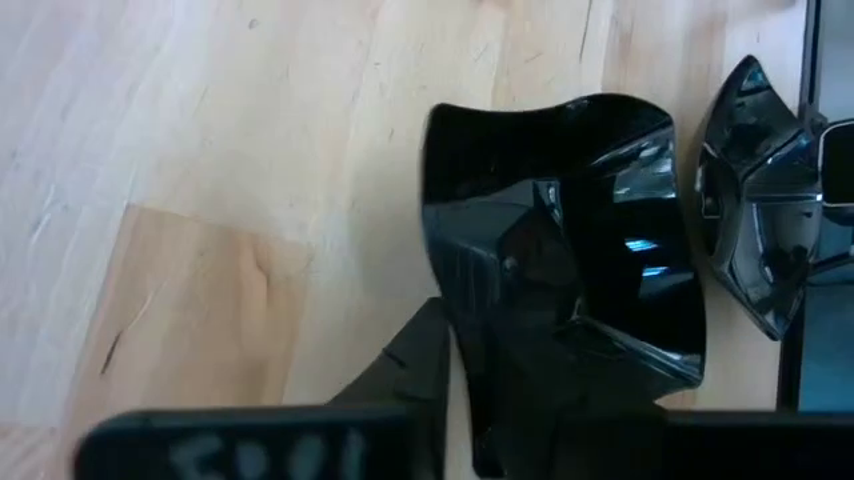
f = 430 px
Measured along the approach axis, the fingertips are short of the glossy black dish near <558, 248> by 0.4 inches.
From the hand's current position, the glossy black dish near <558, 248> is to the right.
